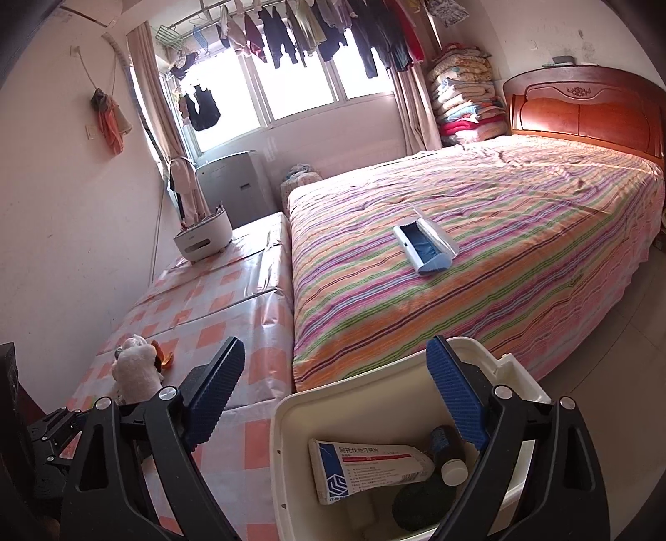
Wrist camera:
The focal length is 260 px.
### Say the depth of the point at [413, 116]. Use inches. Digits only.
89.0

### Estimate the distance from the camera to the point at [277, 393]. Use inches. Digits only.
9.9

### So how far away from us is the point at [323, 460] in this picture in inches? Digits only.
8.6

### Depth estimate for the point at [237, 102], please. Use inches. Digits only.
84.2

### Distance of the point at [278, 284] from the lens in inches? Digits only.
19.1

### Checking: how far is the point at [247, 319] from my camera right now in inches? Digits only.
15.7

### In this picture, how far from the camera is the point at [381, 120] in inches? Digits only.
94.8

